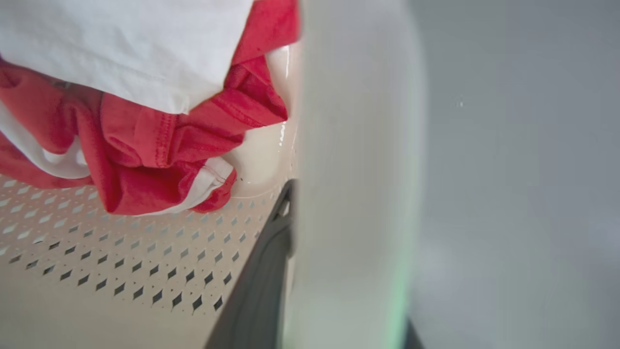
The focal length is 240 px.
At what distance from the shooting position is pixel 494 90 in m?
0.26

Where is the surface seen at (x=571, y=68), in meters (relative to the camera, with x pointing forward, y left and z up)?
(0.241, -0.288, 0.112)

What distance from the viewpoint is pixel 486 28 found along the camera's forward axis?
0.756 ft

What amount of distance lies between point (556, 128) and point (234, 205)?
37.7 cm

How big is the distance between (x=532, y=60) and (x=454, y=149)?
118 mm

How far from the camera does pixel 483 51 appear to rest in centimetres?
24.1

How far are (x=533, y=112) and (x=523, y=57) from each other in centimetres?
6.8

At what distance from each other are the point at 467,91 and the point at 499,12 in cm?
7.7

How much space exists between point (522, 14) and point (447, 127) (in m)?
0.13

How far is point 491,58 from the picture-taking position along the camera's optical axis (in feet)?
0.80

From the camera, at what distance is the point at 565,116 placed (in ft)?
0.87

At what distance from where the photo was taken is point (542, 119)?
0.886ft

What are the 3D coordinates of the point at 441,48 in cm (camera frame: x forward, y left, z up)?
(24.3, -13.9, 12.7)

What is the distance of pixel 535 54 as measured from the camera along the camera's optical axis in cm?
23.8

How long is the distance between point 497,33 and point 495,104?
0.08 m

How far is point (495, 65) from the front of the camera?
0.25m

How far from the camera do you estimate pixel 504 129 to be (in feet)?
0.91

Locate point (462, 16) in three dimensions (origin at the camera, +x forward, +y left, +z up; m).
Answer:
(0.227, -0.152, 0.152)
